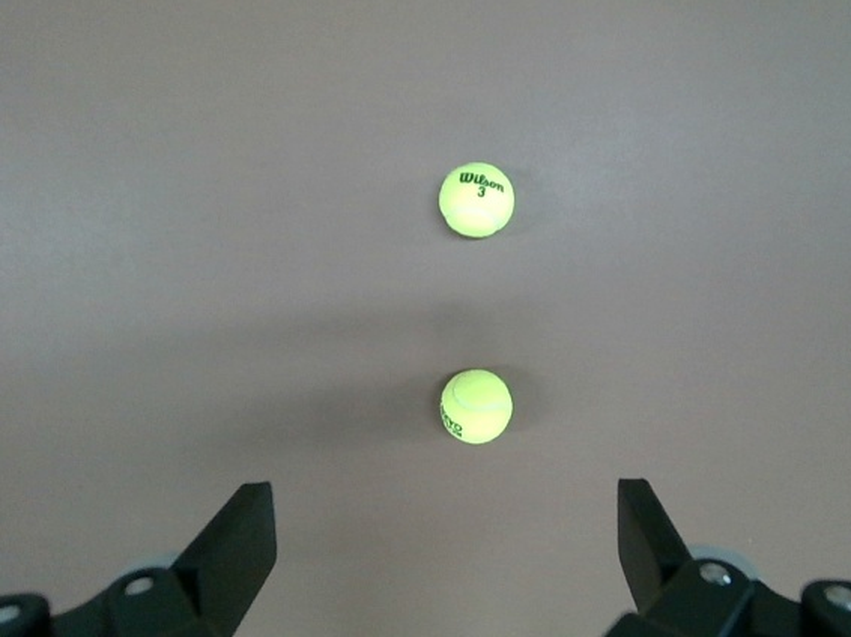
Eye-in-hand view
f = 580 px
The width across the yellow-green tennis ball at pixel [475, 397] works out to 64 mm.
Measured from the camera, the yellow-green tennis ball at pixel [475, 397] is 518 mm away.
